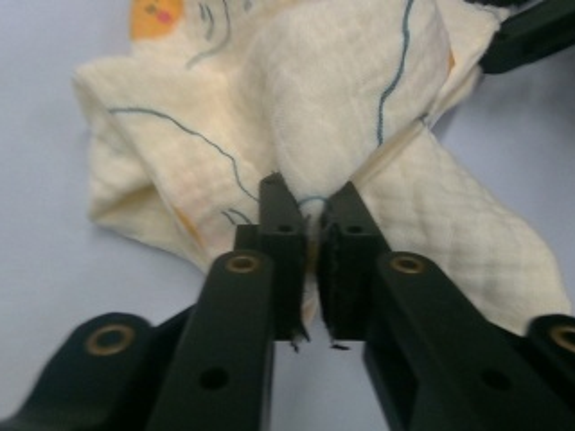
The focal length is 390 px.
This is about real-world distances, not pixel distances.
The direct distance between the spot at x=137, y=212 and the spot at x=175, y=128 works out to 2.9 cm.
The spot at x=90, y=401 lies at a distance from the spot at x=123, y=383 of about 0.4 cm.
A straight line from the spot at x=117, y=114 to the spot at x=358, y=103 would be 7.1 cm long.
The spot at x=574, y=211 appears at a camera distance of 18.3 cm.
